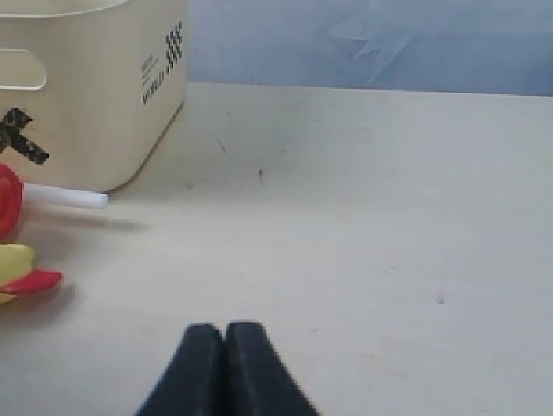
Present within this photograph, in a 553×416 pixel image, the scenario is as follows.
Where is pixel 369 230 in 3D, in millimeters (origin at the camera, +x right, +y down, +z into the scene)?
(64, 16, 478)

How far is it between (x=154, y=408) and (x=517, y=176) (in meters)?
0.497

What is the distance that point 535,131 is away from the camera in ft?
1.984

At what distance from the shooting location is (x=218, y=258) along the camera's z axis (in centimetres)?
44.8

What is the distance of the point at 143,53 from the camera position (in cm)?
48.2

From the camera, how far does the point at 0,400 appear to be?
347 mm

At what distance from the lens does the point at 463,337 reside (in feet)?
1.289

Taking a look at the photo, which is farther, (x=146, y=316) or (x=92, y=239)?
(x=92, y=239)

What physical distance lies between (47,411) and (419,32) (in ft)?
1.942

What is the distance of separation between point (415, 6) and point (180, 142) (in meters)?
0.333

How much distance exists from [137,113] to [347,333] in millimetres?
228

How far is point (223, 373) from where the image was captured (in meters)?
0.097

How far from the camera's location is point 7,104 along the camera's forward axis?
456 mm

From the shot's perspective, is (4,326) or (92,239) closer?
(4,326)

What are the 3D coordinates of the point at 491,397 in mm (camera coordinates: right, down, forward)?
(107, 95, 359)

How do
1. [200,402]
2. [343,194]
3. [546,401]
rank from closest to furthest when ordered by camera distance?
1. [200,402]
2. [546,401]
3. [343,194]

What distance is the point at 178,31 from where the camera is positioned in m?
0.563

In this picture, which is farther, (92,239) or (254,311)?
(92,239)

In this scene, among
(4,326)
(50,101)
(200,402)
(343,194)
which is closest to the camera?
(200,402)

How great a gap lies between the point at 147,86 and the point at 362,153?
7.28 inches

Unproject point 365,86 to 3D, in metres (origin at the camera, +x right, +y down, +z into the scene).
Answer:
(0.105, -0.144, 0.819)

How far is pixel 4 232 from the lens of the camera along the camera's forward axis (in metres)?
0.433

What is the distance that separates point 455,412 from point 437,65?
0.523 meters
